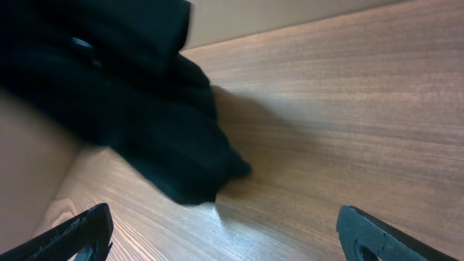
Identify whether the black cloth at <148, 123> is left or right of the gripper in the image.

Left for the black cloth at <148, 123>.

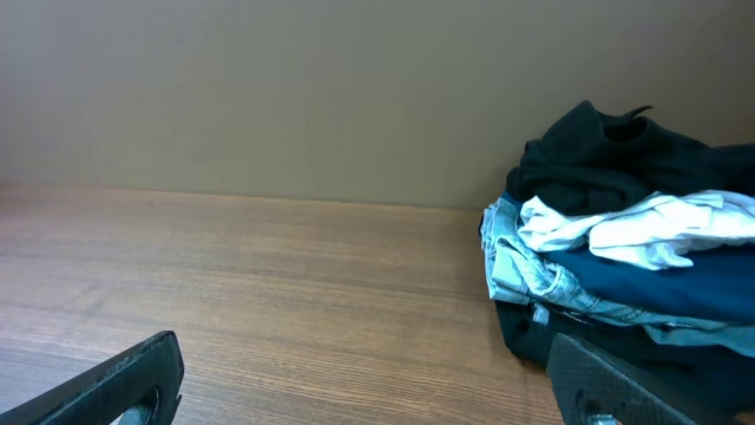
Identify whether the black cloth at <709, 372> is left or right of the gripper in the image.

Right for the black cloth at <709, 372>.

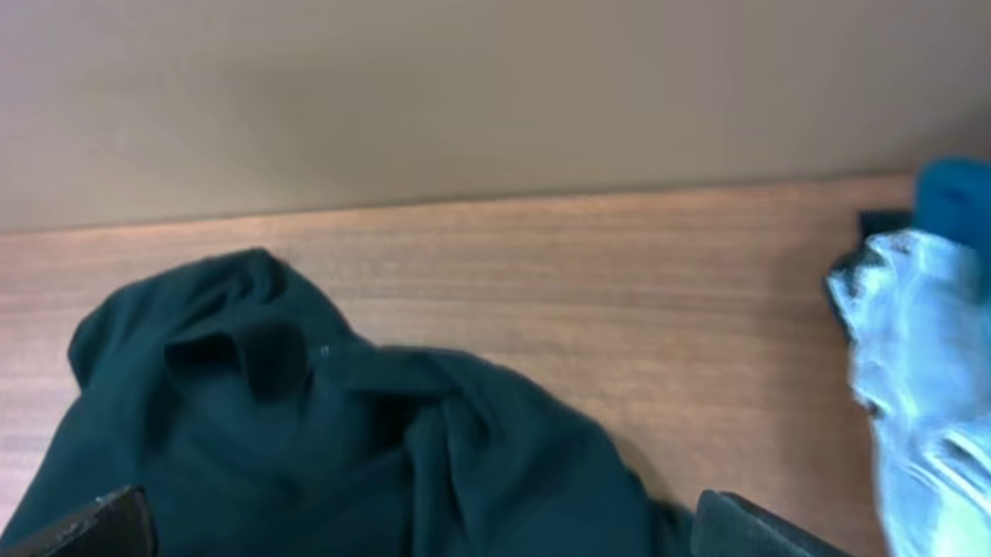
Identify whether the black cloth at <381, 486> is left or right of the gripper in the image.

Left for the black cloth at <381, 486>.

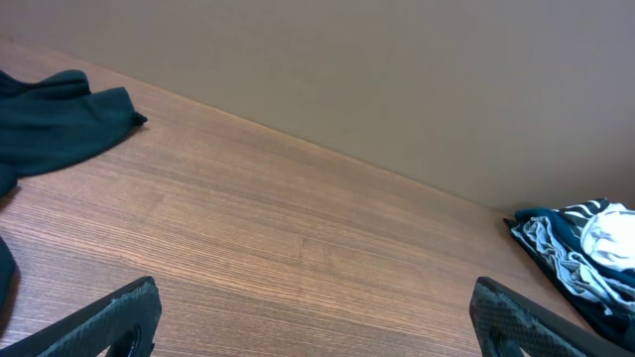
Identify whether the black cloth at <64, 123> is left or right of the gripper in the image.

Left for the black cloth at <64, 123>.

